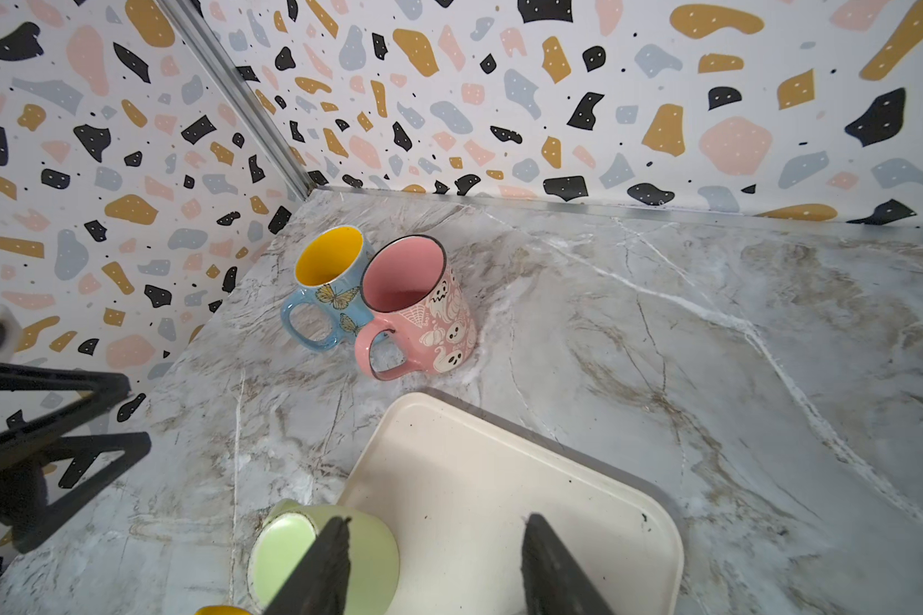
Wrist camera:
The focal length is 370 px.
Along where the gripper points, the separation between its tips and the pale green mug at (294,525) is 0.110 m.
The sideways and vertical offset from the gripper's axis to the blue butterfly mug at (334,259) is 0.115 m left and 0.050 m down.
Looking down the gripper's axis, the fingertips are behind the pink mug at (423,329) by 0.241 m.
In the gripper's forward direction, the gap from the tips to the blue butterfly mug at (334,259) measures 0.366 m.
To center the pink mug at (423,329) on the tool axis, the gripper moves 0.008 m left and 0.072 m down.
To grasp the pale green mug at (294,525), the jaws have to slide left.
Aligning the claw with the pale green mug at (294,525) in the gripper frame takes 0.095 m left and 0.146 m down.
